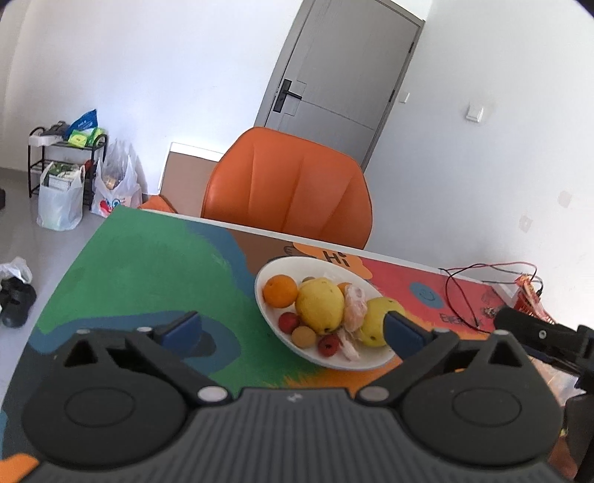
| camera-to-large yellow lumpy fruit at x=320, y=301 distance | 307 mm |
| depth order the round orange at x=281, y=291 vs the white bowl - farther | The white bowl |
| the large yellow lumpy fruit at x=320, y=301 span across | 55 mm |
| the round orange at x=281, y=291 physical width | 41 mm |
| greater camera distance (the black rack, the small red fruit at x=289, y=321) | The black rack |
